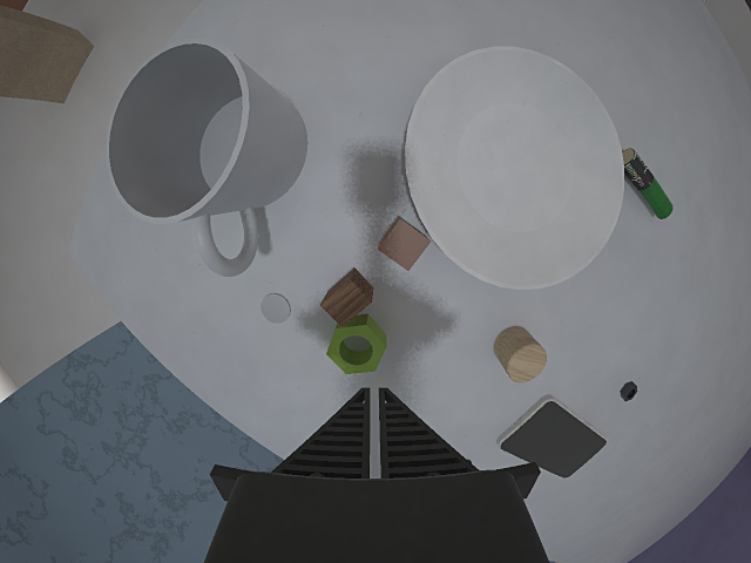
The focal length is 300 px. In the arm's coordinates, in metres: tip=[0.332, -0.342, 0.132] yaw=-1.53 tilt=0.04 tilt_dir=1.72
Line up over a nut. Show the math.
Nut: pixel (352, 357)
Going straight down, the gripper lands at: (378, 319)
Gap right in the image ≈ -0.019 m
Gap up in the image ≈ -0.027 m
Image right, in the arm's axes = (cos(yaw), sin(yaw)) = (cos(-1.53), sin(-1.53)) = (0.041, -0.999)
Image up, in the arm's axes = (-sin(yaw), cos(yaw)) = (0.999, 0.041)
Move = gap right × image right + gap up × image up = -0.019 × (0.041, -0.999) + (-0.027) × (0.999, 0.041) = (-0.028, 0.018) m
Target = tip + move = (0.332, -0.342) + (-0.028, 0.018) = (0.304, -0.324) m
Length of the move = √((-0.028)² + 0.018²) = 0.033 m
Already lined up (within 0.02 m)? 0.033 ≥ 0.02, so no
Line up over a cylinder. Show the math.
Cylinder: pixel (520, 354)
Going straight down, the gripper lands at: (378, 319)
Gap right in the image ≈ 0.103 m
Gap up in the image ≈ -0.014 m
Image right, in the arm's axes = (cos(yaw), sin(yaw)) = (cos(-1.53), sin(-1.53)) = (0.041, -0.999)
Image up, in the arm's axes = (-sin(yaw), cos(yaw)) = (0.999, 0.041)
Move = gap right × image right + gap up × image up = 0.103 × (0.041, -0.999) + (-0.014) × (0.999, 0.041) = (-0.010, -0.103) m
Target = tip + move = (0.332, -0.342) + (-0.010, -0.103) = (0.322, -0.445) m
Length of the move = √((-0.010)² + (-0.103)²) = 0.103 m
Already lined up (within 0.02 m)? 0.103 ≥ 0.02, so no
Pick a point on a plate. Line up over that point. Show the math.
Plate: pixel (514, 167)
Going straight down, the gripper lands at: (378, 319)
Gap right in the image ≈ 0.097 m
Gap up in the image ≈ 0.115 m
Image right, in the arm's axes = (cos(yaw), sin(yaw)) = (cos(-1.53), sin(-1.53)) = (0.041, -0.999)
Image up, in the arm's axes = (-sin(yaw), cos(yaw)) = (0.999, 0.041)
Move = gap right × image right + gap up × image up = 0.097 × (0.041, -0.999) + 0.115 × (0.999, 0.041) = (0.119, -0.092) m
Target = tip + move = (0.332, -0.342) + (0.119, -0.092) = (0.451, -0.434) m
Length of the move = √(0.119² + (-0.092)²) = 0.150 m
Already lined up (within 0.02 m)? 0.150 ≥ 0.02, so no
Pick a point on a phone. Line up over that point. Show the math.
Phone: pixel (553, 439)
Going straight down, the gripper lands at: (378, 319)
Gap right in the image ≈ 0.185 m
Gap up in the image ≈ -0.142 m
Image right, in the arm's axes = (cos(yaw), sin(yaw)) = (cos(-1.53), sin(-1.53)) = (0.041, -0.999)
Image up, in the arm's axes = (-sin(yaw), cos(yaw)) = (0.999, 0.041)
Move = gap right × image right + gap up × image up = 0.185 × (0.041, -0.999) + (-0.142) × (0.999, 0.041) = (-0.134, -0.191) m
Target = tip + move = (0.332, -0.342) + (-0.134, -0.191) = (0.198, -0.533) m
Length of the move = √((-0.134)² + (-0.191)²) = 0.233 m
Already lined up (within 0.02 m)? 0.233 ≥ 0.02, so no
